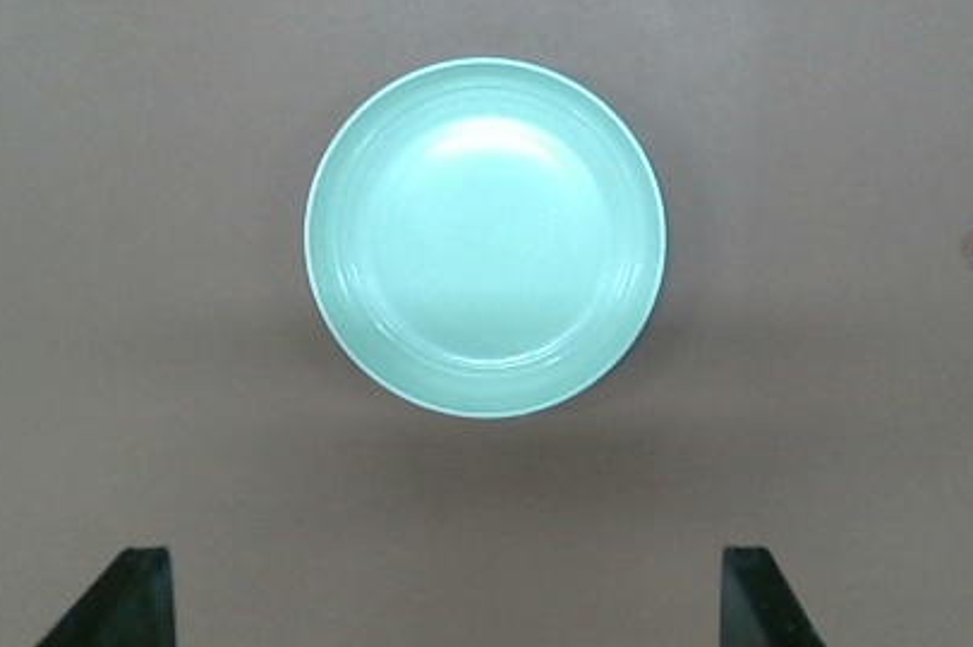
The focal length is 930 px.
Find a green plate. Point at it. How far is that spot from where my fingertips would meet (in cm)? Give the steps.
Where the fingertips would meet: pixel (450, 567), depth: about 16.4 cm
Green plate: pixel (482, 219), depth: about 52.8 cm
Ahead = object depth - fingertip depth = 52.8 - 16.4 = 36.4 cm
Right of the fingertips: about -0.4 cm
Down from the fingertips: about -6.1 cm
Total distance = sqrt(ahead^2 + right^2 + down^2) = sqrt(36.4^2 + (-0.4)^2 + (-6.1)^2) = 36.9 cm
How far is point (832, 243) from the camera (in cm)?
52.5
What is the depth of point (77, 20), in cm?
53.1
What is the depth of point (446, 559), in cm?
55.0
